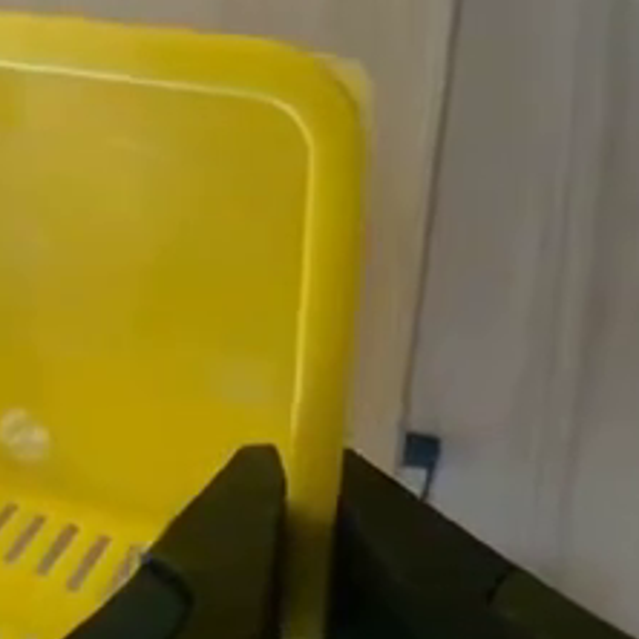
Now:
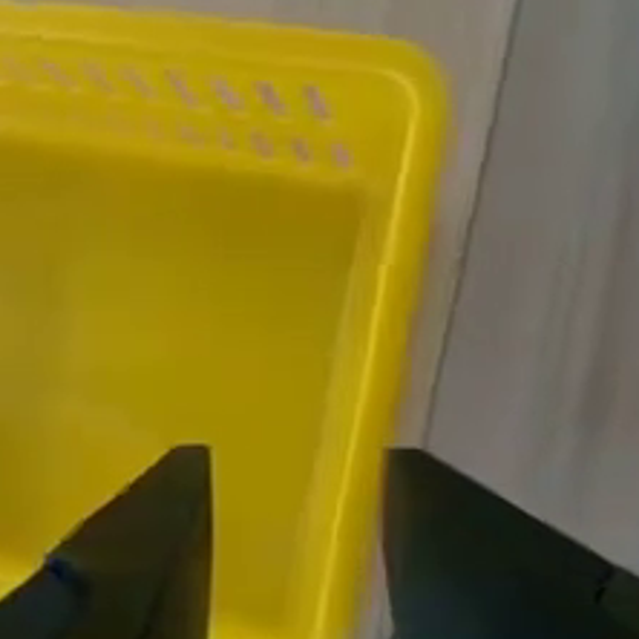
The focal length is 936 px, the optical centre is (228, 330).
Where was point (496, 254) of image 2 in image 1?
[483, 157]
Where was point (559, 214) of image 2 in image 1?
[546, 109]
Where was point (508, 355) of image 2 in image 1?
[503, 260]
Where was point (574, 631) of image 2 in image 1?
on the gripper
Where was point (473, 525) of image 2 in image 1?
on the gripper
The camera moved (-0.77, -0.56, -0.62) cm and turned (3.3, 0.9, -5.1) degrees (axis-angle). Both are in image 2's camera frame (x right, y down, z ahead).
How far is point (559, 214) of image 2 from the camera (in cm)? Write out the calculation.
Match in image 1: (546, 109)
Lens distortion: small
With the camera's turn undone = (546, 109) rotated by (-3.3, -0.9, 5.1) degrees = (542, 194)
Parallax in y = 194 - 214 = -20 px
Pixels from centre = 194 - 330 = -136 px
Depth = (focal length * move down - pixels from centre * move ahead) / parallax = (936 * (-0.56) - (-136) * (-0.62)) / (-20) = (-524.16 - 84.32) / (-20) = -608.48 / (-20) = 30.4 cm
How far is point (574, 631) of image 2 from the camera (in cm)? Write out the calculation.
Match in image 1: it moves with the camera, so can't triangulate
Depth by eye: about 6.4 cm
